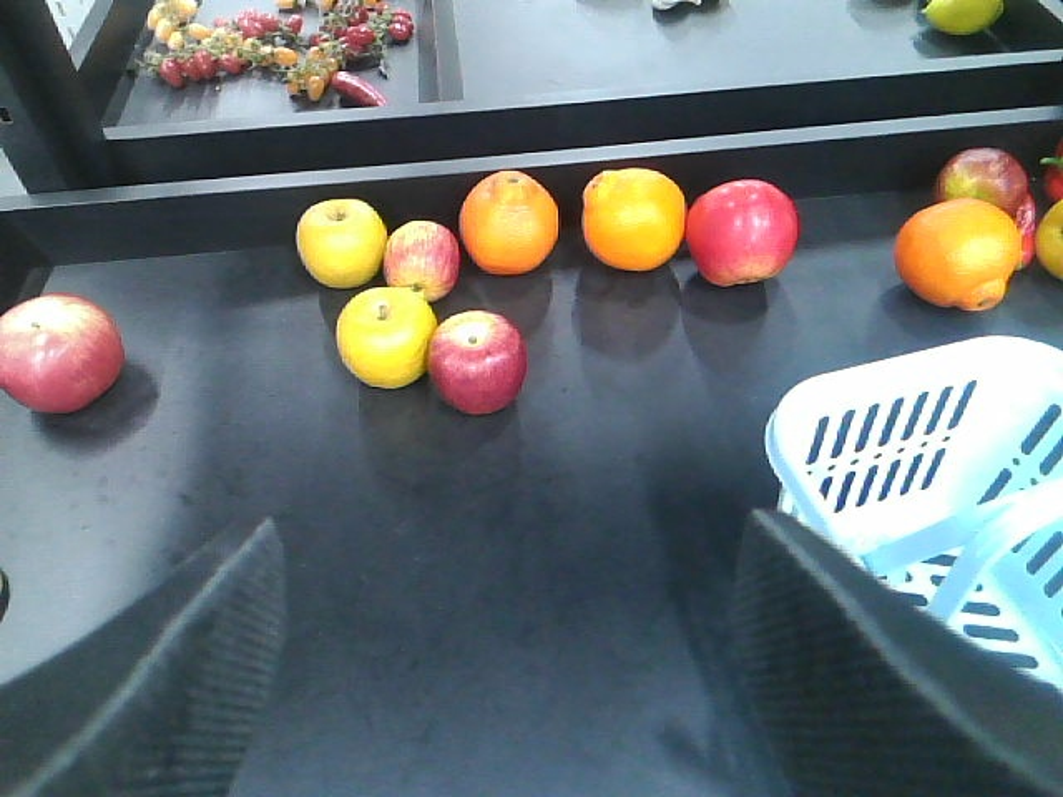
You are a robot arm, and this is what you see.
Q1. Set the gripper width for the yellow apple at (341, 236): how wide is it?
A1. 7.7 centimetres

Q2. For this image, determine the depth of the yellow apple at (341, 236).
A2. 70.7 centimetres

